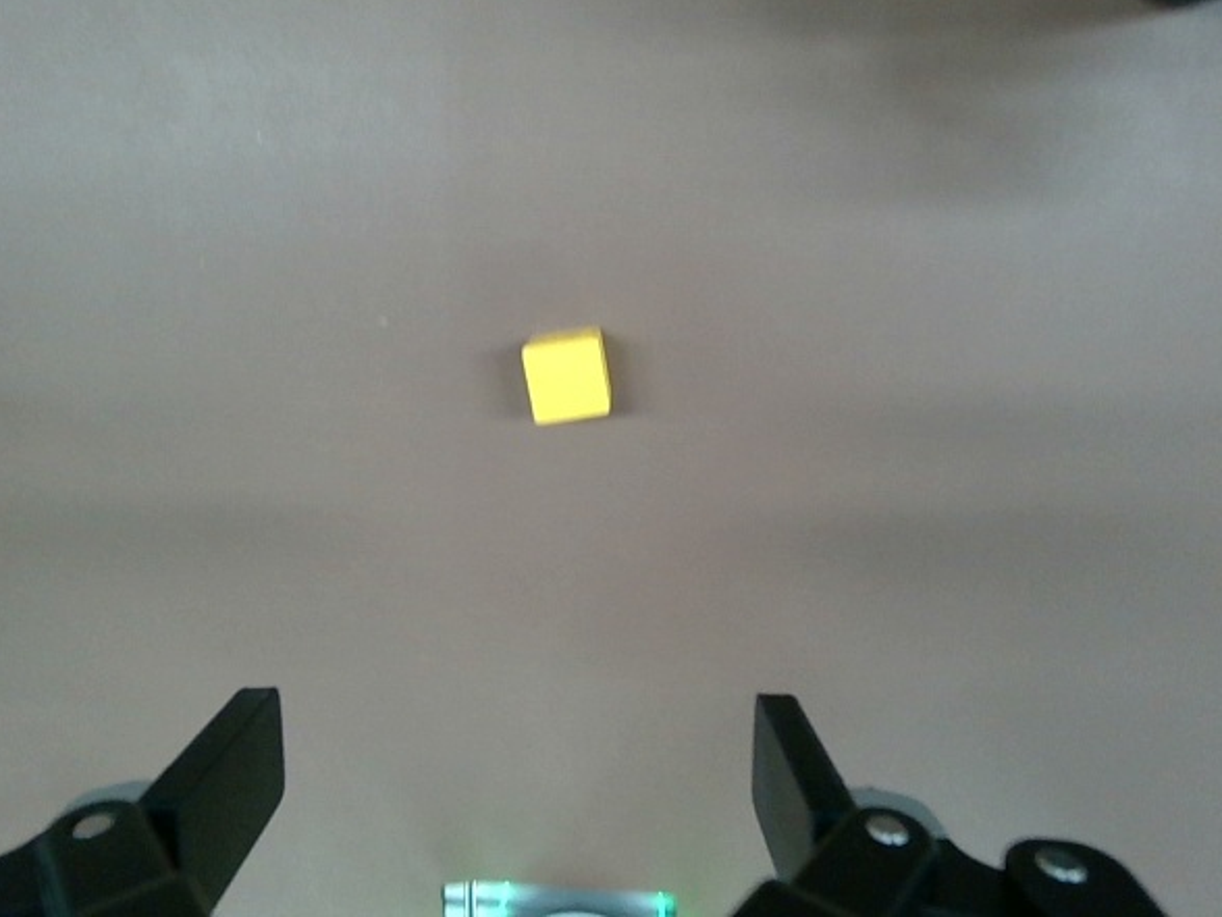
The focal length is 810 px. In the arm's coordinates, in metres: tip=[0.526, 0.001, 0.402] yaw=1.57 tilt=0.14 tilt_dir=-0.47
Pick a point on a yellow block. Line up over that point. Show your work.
Yellow block: at (562, 360)
Where the gripper would land: (592, 378)
Error right in the image ≈ -0.019 m
Error up in the image ≈ 0.011 m
Image right, in the arm's axes = (cos(yaw), sin(yaw)) = (cos(1.57), sin(1.57)) = (0.001, 1.000)
Image up, in the arm's axes = (-sin(yaw), cos(yaw)) = (-1.000, 0.001)
Move = error right * image right + error up * image up = -0.019 * (0.001, 1.000) + 0.011 * (-1.000, 0.001) = (-0.011, -0.019) m
Goal = tip + move = (0.526, 0.001) + (-0.011, -0.019) = (0.515, -0.018) m
Distance to move = sqrt((-0.011)^2 + (-0.019)^2) = 0.022 m
Lined up before moving (within 0.02 m)? 0.022 >= 0.02, so no
